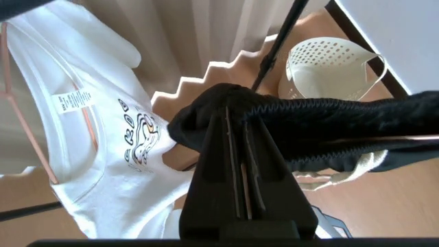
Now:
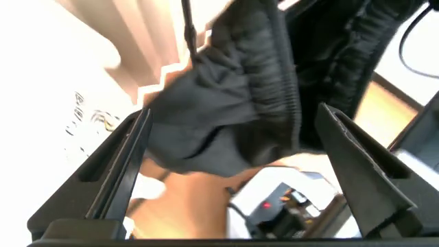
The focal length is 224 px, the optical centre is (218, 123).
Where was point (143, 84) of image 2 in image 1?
[188, 74]
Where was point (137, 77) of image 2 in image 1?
[184, 67]
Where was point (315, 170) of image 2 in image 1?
[332, 212]
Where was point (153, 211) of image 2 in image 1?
hidden
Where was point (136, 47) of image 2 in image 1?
[194, 40]
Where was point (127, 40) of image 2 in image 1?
[189, 33]
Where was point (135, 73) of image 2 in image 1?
[184, 63]
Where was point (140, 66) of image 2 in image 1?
[191, 58]
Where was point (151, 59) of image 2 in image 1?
[204, 53]
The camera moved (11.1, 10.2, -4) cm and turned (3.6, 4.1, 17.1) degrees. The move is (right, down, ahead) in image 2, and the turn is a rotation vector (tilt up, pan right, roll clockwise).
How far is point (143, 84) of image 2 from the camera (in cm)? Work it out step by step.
Same point in image 1: (188, 74)
Lens distortion: small
Without the rotation = (188, 74) rotated by (-3.6, -4.1, -17.1) degrees = (161, 101)
Disparity in x = 161 - 143 = 18 px
Pixels from centre = 161 - 218 = -57 px
Depth = (focal length × move right - pixels from centre × move ahead) / disparity = (224 × 11.1 - (-57) × (-4)) / 18 = (2486.4 - 228) / 18 = 2258.4 / 18 = 125.5 cm
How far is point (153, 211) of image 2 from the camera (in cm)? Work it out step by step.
Same point in image 1: hidden, so can't triangulate
Depth by eye ≈ 121.9 cm
